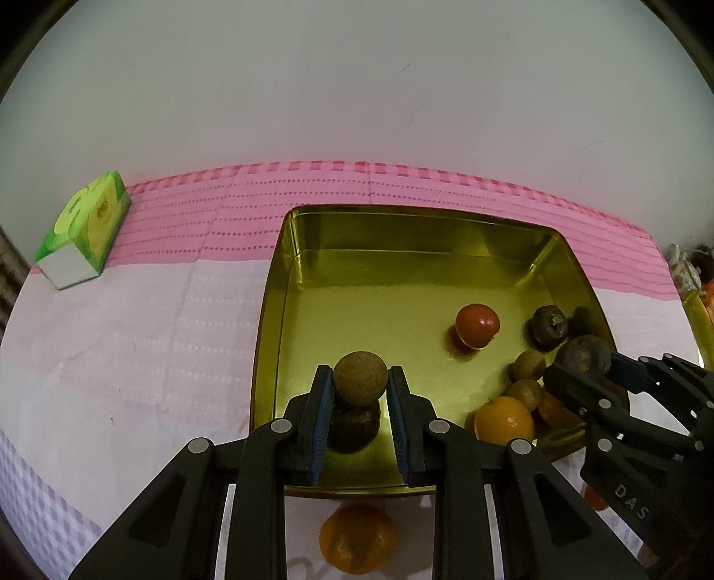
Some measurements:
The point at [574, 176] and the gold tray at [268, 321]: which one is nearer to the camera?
The gold tray at [268, 321].
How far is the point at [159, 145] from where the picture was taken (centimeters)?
Roughly 24.3 cm.
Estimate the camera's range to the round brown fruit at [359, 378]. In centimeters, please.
Roughly 10.6 cm.
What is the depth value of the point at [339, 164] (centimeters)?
Roughly 28.5 cm.
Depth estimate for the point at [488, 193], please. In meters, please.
Roughly 0.282 m.
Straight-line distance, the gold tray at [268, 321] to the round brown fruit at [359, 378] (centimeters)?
Roughly 6.2 cm.
